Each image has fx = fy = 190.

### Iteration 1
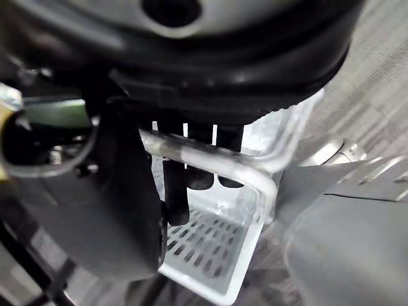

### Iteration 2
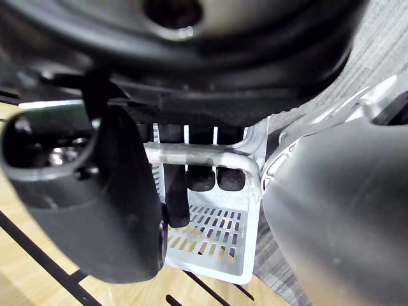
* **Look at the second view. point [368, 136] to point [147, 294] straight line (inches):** 13.3
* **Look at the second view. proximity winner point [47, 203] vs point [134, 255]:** point [47, 203]
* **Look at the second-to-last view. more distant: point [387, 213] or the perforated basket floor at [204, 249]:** perforated basket floor at [204, 249]
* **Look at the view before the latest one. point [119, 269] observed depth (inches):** 2.7
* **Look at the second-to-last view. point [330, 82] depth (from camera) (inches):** 23.1
